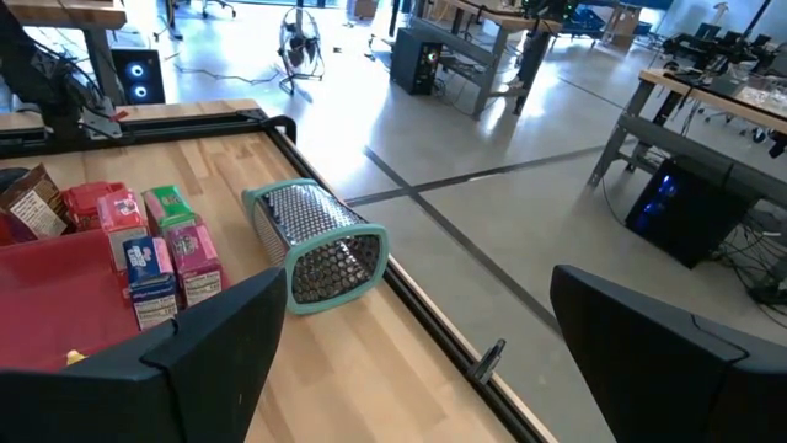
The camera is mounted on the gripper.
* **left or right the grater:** Left
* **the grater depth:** 478 millimetres
